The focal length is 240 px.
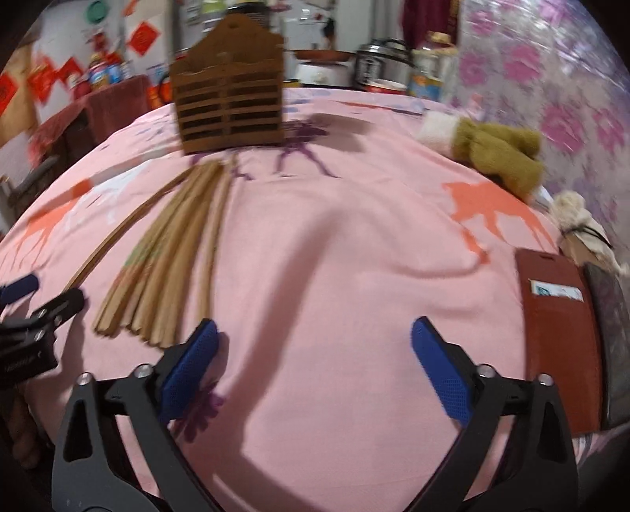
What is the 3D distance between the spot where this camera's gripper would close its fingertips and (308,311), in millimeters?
10

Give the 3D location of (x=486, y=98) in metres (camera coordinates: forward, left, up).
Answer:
(0.410, -0.440, 0.395)

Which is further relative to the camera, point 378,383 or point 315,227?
point 315,227

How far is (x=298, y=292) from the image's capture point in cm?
13.0

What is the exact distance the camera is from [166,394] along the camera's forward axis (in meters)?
0.060

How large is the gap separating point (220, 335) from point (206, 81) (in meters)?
0.276

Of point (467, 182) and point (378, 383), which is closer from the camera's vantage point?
point (378, 383)

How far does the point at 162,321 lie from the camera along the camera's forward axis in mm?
111

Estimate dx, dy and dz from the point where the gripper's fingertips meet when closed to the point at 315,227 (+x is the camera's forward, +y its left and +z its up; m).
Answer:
(0.033, 0.001, 0.053)

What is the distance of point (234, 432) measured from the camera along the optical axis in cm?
7.6

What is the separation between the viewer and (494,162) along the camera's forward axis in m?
0.220

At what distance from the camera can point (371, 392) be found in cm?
9.3

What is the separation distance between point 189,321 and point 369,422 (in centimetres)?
10.1

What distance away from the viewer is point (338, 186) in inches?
8.14

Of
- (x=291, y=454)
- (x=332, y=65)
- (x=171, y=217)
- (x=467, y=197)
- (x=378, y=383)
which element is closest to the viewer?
(x=291, y=454)

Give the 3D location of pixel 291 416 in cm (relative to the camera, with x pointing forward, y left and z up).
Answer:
(8.4, 1.0, -6.9)

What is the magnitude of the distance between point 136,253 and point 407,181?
24.6cm

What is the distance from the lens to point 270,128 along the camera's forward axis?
0.885 feet

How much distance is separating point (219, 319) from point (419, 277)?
0.118 metres

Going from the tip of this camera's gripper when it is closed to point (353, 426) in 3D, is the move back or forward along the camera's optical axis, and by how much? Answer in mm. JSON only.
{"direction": "back", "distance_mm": 48}

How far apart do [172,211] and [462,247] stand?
235 mm

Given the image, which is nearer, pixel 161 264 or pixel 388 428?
pixel 388 428

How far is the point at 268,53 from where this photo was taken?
234mm

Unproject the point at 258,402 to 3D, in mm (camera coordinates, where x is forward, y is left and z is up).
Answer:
(88, 24, -65)

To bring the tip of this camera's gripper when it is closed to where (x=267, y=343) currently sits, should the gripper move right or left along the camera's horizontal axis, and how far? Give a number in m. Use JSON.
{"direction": "left", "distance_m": 0.024}

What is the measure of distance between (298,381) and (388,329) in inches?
2.04

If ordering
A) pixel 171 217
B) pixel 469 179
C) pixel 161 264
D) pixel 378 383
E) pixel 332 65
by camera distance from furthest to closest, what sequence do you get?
pixel 332 65 > pixel 469 179 > pixel 171 217 > pixel 161 264 > pixel 378 383
